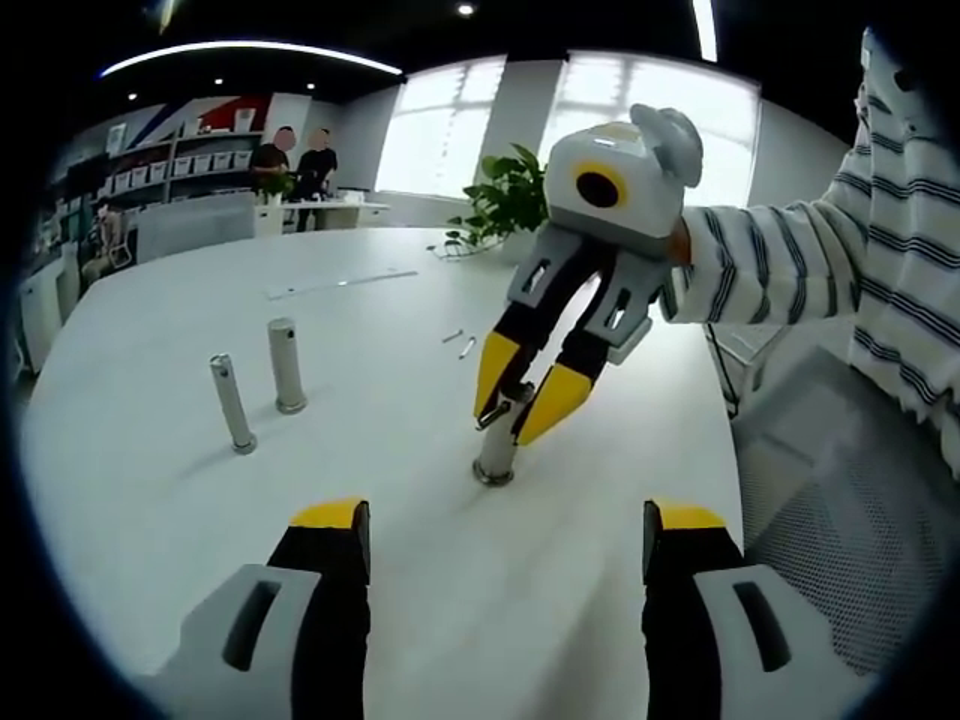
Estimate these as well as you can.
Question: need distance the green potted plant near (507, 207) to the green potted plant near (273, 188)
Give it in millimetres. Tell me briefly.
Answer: Roughly 2893 mm in a straight line.

